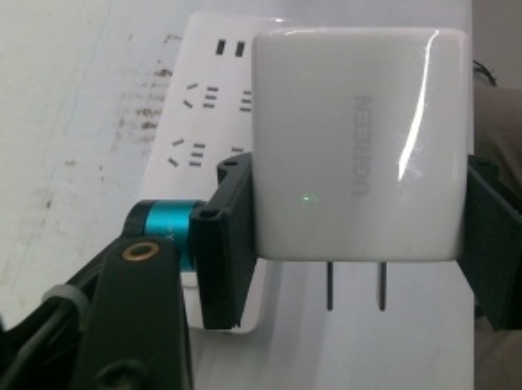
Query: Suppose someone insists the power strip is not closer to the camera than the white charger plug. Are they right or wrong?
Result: right
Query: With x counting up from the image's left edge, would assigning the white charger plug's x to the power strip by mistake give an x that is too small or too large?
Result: too large
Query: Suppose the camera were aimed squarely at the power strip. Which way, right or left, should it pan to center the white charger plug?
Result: right
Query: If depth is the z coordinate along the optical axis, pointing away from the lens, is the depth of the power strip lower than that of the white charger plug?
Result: no
